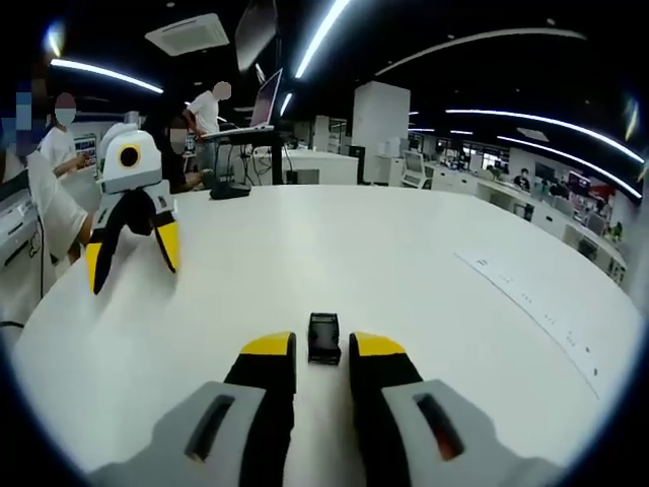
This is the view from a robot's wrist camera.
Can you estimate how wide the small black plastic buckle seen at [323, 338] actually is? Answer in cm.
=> 1.9 centimetres
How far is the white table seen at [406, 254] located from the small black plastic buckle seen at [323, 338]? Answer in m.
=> 0.164 metres
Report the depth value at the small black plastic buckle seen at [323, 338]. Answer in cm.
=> 12.5 centimetres
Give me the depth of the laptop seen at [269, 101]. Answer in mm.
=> 683 millimetres
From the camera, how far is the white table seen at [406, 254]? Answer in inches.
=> 9.7 inches
